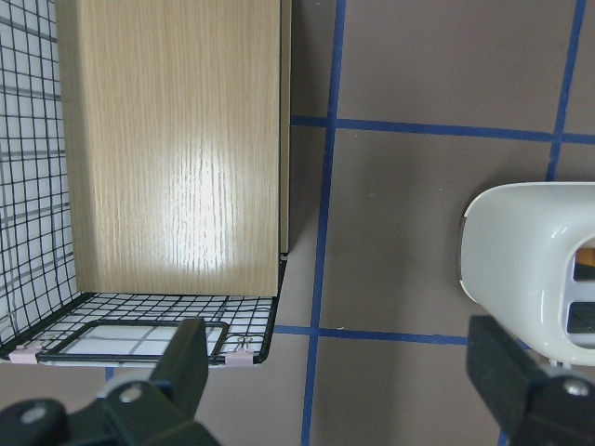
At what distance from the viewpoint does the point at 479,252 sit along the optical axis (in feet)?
1.413

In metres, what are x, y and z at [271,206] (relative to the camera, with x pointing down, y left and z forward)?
(-0.016, 0.032, 0.448)

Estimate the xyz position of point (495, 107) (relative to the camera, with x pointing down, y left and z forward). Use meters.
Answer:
(-0.123, -0.207, 0.460)

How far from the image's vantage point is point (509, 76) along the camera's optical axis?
17.95 inches

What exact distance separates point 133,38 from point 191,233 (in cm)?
18.9

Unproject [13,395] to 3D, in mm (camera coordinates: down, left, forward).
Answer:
(205, 341, 506)

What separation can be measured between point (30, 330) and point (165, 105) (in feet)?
0.757

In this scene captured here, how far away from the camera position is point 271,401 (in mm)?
499

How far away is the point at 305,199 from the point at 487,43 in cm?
25.3

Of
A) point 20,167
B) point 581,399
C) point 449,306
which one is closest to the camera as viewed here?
point 581,399

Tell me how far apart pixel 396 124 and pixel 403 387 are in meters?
0.299

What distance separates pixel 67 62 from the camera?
39.9 cm

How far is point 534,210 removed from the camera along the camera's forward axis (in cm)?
35.1

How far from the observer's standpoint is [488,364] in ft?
0.426

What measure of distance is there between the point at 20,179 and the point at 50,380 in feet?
0.836

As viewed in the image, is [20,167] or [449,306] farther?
[449,306]

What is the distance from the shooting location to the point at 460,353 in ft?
1.609

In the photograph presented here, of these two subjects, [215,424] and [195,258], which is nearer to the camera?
[195,258]

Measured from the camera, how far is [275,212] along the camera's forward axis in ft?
1.473

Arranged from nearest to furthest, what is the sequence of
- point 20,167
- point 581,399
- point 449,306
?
point 581,399
point 20,167
point 449,306

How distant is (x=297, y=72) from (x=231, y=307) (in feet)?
0.827

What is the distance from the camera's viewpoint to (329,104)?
45.9cm

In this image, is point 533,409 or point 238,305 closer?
point 533,409
